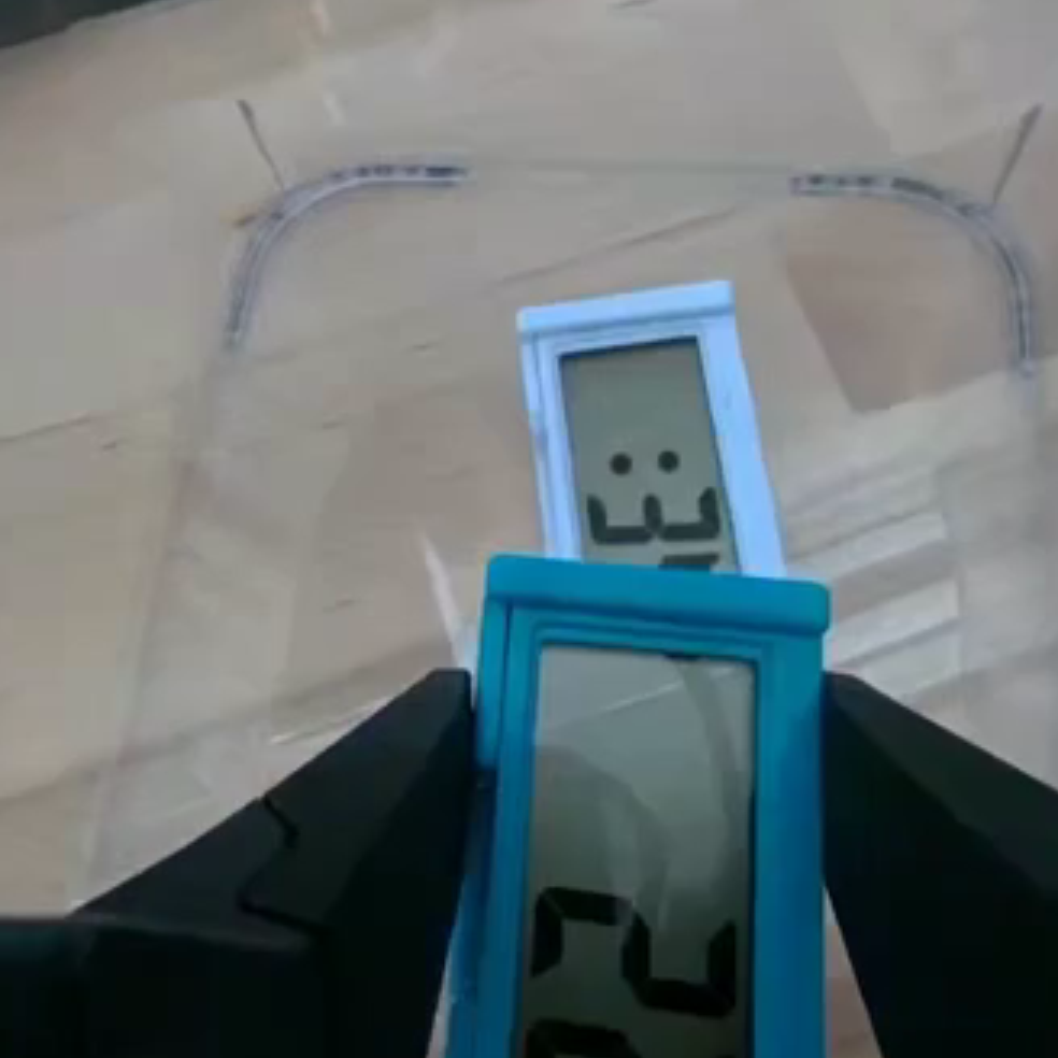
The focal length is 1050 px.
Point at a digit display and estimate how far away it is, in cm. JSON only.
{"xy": [633, 1011], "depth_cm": 8.8}
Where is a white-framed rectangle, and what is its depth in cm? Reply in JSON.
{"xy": [669, 314], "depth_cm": 16.6}
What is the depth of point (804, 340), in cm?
18.3
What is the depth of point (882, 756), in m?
0.09
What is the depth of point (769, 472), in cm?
17.5
